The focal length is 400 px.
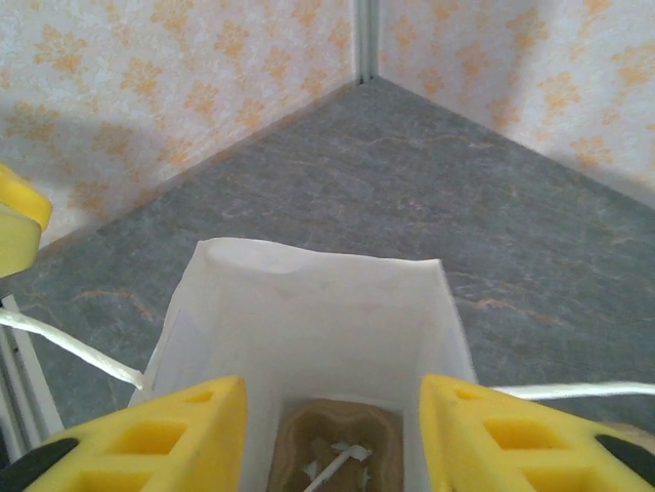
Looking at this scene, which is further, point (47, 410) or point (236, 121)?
point (236, 121)

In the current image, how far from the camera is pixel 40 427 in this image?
40.5 cm

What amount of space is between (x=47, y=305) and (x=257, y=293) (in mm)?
432

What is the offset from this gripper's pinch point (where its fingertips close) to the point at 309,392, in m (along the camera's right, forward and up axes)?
(-0.020, 0.259, -0.096)

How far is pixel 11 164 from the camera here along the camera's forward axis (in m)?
0.493

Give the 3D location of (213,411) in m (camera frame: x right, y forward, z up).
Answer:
(-0.022, 0.072, -0.031)

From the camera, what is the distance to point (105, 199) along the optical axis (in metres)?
0.599

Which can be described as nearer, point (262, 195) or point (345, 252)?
point (345, 252)

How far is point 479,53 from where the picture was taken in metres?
0.600

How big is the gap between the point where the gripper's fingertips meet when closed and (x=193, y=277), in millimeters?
112

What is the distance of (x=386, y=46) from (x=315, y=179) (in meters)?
0.322

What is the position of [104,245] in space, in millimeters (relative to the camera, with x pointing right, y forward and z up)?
(-319, 559, -4)

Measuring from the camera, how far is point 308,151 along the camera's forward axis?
2.152ft

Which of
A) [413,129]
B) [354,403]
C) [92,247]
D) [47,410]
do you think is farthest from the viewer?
[413,129]

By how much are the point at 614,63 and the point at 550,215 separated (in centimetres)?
19.3

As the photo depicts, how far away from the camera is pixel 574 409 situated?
37.7 centimetres

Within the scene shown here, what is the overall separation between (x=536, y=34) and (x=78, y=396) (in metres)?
0.704

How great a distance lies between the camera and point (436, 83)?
0.692 m

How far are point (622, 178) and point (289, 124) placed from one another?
0.514 meters

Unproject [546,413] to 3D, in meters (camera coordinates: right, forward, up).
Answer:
(0.038, 0.071, -0.030)

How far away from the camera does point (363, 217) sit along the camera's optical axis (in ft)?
1.814

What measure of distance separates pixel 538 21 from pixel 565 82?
0.086 metres

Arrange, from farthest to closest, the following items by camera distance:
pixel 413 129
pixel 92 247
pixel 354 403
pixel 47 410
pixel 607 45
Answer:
pixel 413 129
pixel 92 247
pixel 607 45
pixel 47 410
pixel 354 403

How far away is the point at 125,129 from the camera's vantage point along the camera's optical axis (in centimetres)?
56.0

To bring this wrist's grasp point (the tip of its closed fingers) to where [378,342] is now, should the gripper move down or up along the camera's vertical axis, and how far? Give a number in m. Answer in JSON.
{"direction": "down", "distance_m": 0.026}

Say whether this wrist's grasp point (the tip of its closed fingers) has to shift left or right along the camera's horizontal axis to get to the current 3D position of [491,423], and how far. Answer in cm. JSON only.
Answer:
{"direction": "right", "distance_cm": 2.8}

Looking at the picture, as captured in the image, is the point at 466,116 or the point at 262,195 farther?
the point at 466,116
